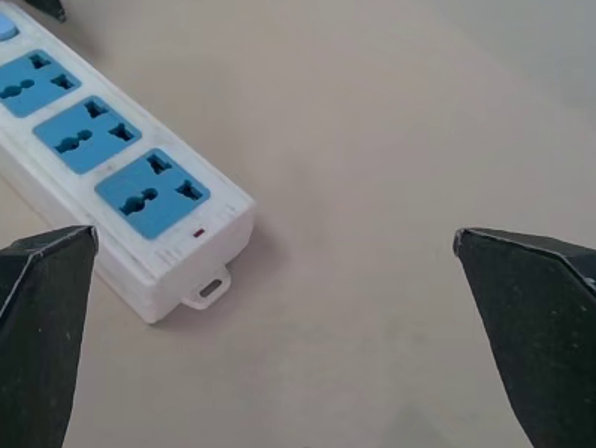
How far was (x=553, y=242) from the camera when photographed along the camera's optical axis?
88mm

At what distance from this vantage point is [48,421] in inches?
2.95

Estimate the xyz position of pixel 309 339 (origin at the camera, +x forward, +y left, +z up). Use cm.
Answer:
(23.6, -0.4, -4.5)

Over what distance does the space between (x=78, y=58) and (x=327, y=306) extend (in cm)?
15.9

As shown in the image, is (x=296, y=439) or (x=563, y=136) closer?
(x=296, y=439)

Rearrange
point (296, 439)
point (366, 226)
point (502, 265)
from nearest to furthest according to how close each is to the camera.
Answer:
point (502, 265) → point (296, 439) → point (366, 226)

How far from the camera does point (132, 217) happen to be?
21.7 cm

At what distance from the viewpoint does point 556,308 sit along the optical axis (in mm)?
81

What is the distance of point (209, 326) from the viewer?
0.23 meters

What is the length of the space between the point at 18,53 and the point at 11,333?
234 millimetres

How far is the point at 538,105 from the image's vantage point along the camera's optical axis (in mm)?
348

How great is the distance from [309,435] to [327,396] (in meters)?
0.02

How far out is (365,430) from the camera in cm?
22.1

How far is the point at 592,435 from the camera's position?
7.5 centimetres

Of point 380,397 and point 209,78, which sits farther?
point 209,78

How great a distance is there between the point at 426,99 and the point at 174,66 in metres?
0.14

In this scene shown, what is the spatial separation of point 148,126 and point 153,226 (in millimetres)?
53

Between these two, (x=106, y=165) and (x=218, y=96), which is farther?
(x=218, y=96)

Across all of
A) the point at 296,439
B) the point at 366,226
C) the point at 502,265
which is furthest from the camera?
the point at 366,226

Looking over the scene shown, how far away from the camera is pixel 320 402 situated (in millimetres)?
223

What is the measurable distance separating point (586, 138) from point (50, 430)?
0.33m

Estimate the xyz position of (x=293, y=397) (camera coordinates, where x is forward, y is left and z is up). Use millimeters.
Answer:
(221, 2, -64)

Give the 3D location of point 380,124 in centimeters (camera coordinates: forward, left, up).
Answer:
(31.3, -4.2, 5.2)
